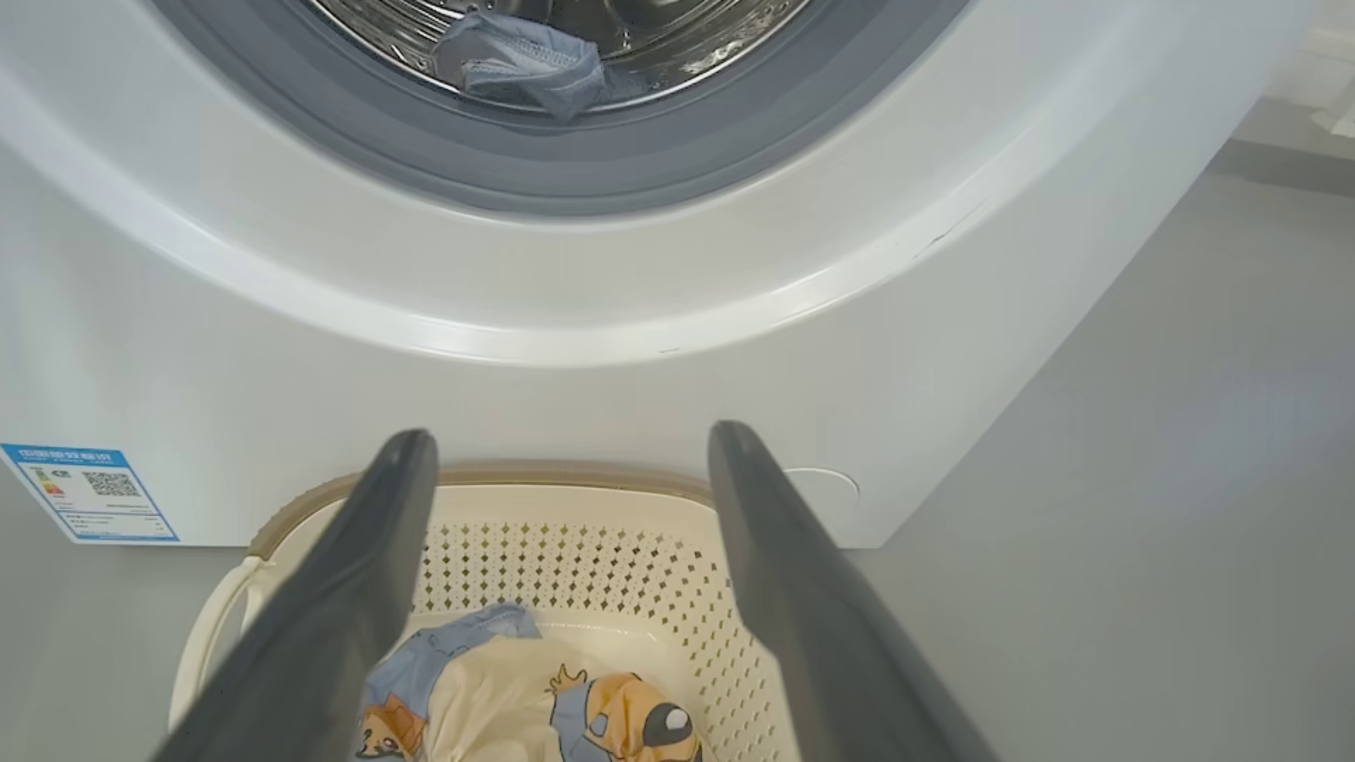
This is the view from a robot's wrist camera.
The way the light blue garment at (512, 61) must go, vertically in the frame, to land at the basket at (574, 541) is down.
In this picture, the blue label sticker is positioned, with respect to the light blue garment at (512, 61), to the left.
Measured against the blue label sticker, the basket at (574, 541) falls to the right in the image.
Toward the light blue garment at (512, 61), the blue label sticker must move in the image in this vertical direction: up.
